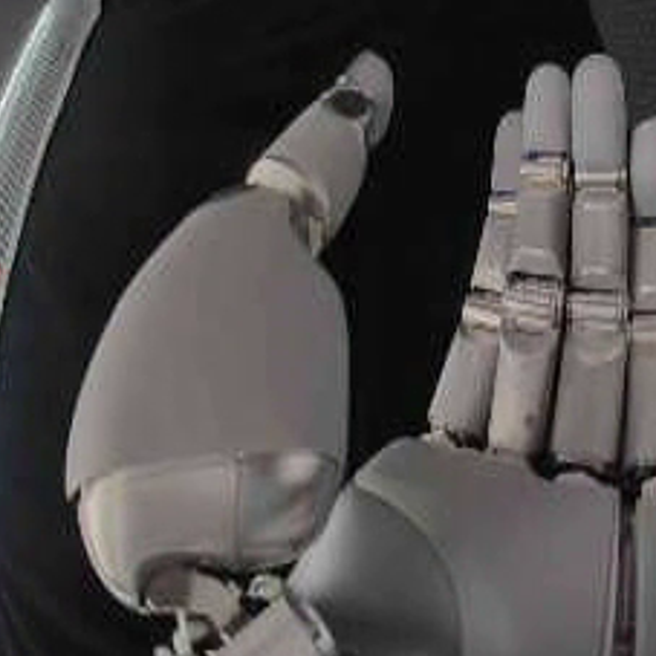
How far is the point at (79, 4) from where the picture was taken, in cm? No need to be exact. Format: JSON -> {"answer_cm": 143}
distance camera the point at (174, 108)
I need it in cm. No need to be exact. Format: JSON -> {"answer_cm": 110}
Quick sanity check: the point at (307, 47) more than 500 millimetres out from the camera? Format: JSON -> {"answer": true}
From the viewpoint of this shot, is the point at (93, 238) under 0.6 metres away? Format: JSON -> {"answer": false}
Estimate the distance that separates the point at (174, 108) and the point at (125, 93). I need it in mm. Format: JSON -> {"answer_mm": 321}
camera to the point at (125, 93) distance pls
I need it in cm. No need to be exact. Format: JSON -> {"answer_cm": 124}
